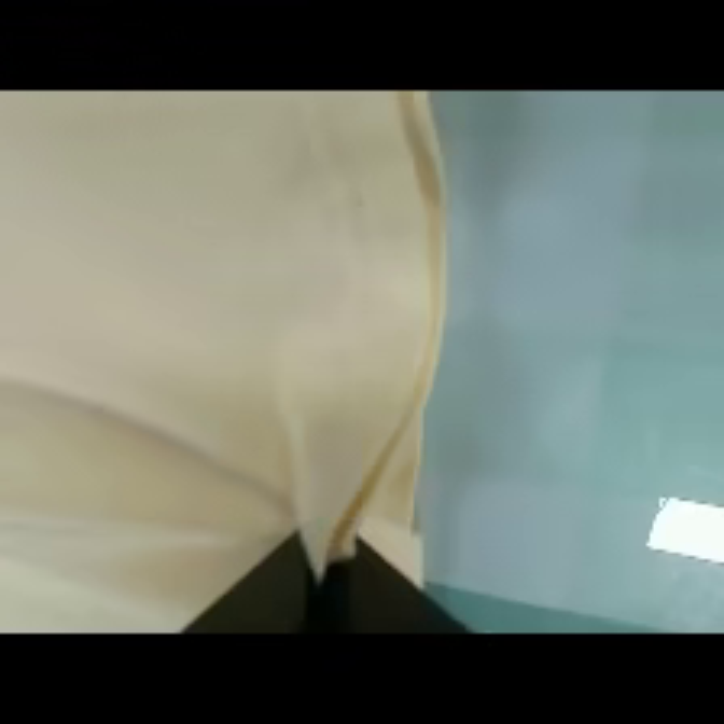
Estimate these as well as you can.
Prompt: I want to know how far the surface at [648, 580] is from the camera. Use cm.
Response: 20.2 centimeters.

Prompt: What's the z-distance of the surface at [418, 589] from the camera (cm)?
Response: 15.0 centimeters.

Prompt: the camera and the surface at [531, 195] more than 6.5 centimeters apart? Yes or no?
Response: Yes.

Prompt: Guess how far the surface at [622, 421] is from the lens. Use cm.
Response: 17.9 centimeters.

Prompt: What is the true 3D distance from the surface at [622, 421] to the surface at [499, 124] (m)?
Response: 0.076 meters.

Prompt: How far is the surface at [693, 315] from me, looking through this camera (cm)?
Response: 16.0 centimeters.

